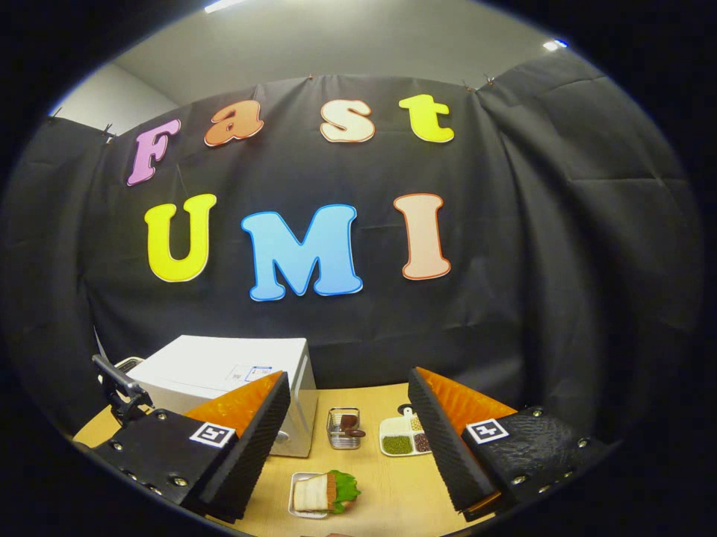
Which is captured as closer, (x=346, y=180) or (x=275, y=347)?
(x=275, y=347)

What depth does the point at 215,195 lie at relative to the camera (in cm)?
65.3

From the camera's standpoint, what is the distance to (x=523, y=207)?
66.1 centimetres

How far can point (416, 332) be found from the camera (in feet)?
2.430

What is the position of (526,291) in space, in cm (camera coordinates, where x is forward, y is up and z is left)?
(67.7, -8.5, -58.6)

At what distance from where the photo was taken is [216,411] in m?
0.079

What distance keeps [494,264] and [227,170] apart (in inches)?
38.72

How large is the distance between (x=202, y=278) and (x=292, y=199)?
41.4 centimetres

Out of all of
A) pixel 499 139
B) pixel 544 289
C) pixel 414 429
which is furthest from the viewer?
pixel 499 139

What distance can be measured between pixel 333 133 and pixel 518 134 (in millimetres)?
689

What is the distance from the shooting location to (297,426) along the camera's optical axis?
364 mm

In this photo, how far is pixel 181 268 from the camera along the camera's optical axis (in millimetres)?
635

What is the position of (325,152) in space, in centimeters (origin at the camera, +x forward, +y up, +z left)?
(69.9, 43.5, 10.4)

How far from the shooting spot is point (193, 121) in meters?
0.600

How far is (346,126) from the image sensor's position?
2.318 feet

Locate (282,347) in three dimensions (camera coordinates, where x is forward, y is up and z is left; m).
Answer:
(0.559, -0.228, 0.191)

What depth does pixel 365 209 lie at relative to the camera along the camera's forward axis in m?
0.723

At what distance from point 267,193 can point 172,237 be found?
14.94 inches

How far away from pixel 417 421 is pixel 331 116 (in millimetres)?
1118

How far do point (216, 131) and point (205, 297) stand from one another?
69.5cm

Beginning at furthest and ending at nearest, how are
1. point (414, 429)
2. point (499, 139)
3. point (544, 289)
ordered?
point (499, 139)
point (544, 289)
point (414, 429)

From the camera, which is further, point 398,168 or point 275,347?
point 398,168
